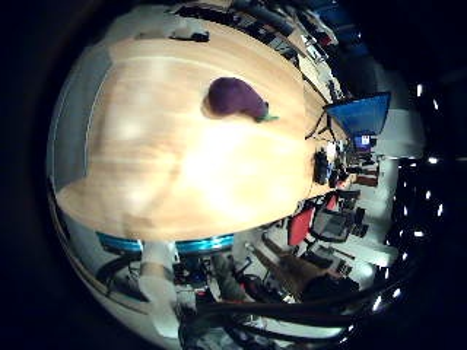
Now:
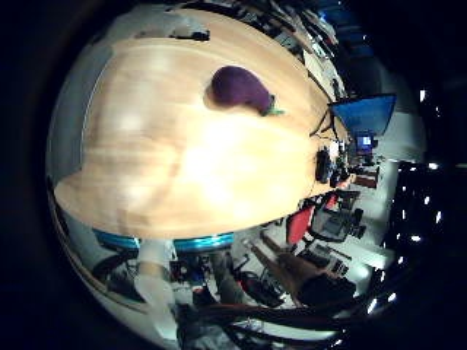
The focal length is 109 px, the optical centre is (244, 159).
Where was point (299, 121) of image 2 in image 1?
[295, 125]
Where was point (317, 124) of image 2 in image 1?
[313, 127]
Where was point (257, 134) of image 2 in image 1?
[253, 140]
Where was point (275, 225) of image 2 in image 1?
[276, 227]
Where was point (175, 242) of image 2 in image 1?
[177, 245]
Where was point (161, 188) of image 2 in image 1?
[163, 192]
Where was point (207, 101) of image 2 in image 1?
[205, 110]
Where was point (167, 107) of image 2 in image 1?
[167, 116]
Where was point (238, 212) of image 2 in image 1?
[237, 214]
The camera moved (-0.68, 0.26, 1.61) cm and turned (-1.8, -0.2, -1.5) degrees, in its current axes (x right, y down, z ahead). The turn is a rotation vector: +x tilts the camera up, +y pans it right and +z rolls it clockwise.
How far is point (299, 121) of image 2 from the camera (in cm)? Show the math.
In image 1: (295, 125)
Lens distortion: too large to triangulate
Estimated depth ≈ 39.8 cm
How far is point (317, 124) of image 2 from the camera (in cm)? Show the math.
In image 1: (313, 127)
Lens distortion: too large to triangulate
Estimated depth ≈ 57.4 cm
